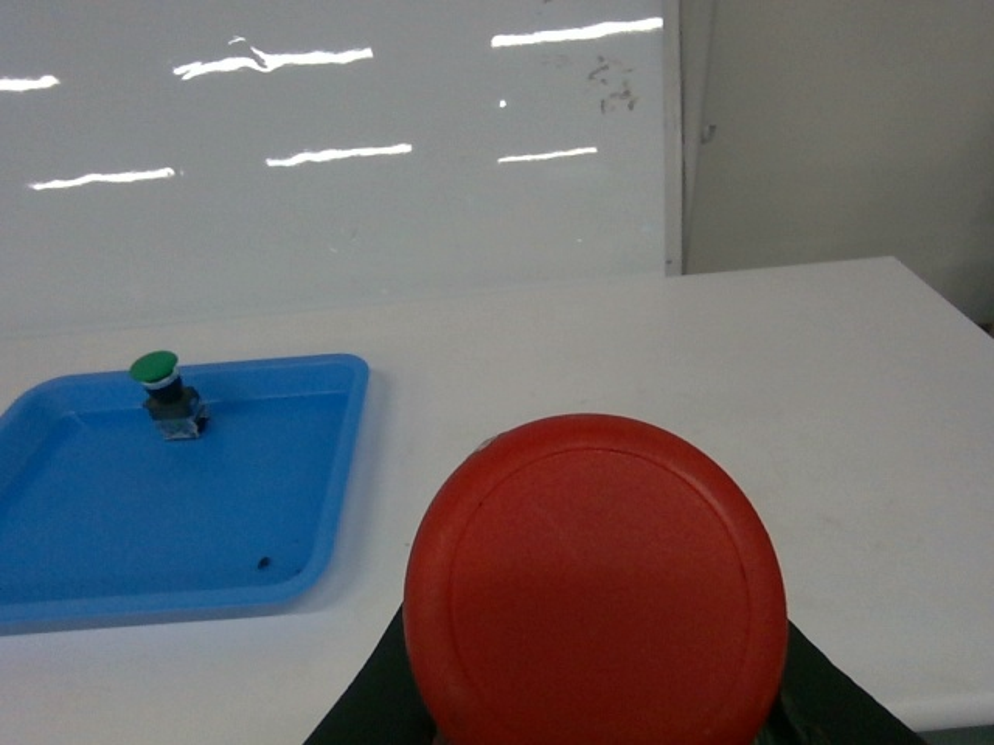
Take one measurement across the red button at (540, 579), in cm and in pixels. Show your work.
Physical size ≈ 3.8 cm
Edges: (406, 579), (781, 579)
Apparent size = 781 - 406 = 375 px
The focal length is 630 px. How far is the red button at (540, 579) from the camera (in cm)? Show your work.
Distance = focal length * physical size / apparent size = 630 * 3.8 / 375 = 6.4 cm
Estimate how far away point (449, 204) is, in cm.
70.1
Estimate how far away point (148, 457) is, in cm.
53.3
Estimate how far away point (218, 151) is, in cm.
66.3
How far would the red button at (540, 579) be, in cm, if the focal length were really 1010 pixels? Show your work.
Distance = focal length * physical size / apparent size = 1010 * 3.8 / 375 = 10.2 cm
